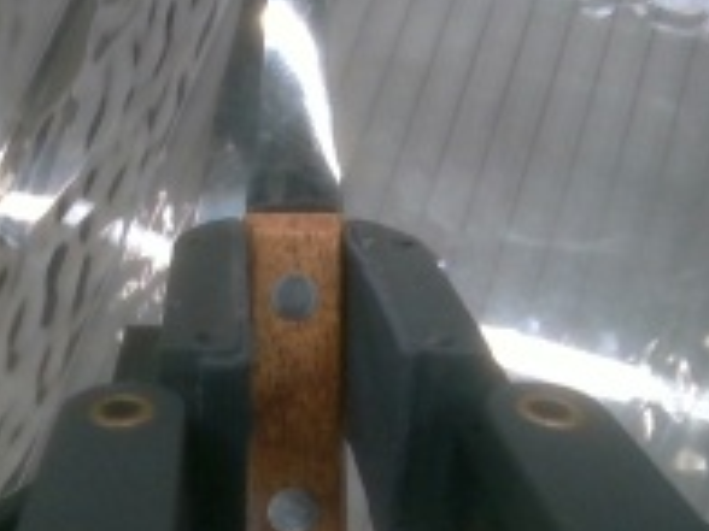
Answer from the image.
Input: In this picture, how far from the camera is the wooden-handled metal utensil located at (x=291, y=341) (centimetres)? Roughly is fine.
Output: 9cm.
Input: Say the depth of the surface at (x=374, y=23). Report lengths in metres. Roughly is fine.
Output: 0.22m.
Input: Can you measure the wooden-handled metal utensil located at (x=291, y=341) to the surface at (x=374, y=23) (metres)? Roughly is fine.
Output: 0.15m.
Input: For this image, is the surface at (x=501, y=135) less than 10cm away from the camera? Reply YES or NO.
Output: NO.
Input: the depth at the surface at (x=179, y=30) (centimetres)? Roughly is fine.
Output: 18cm.
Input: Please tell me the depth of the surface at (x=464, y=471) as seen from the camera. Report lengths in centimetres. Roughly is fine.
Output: 8cm.
